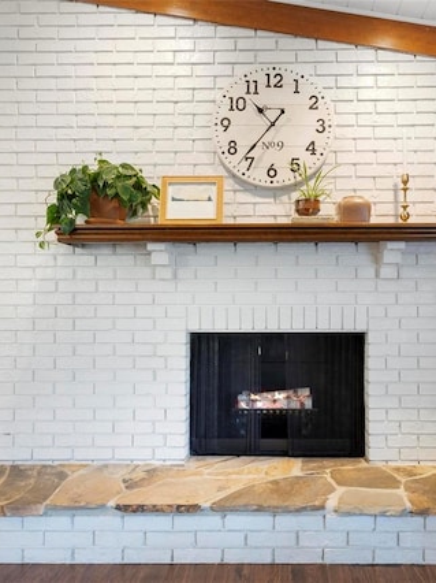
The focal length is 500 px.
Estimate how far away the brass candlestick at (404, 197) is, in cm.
255.9
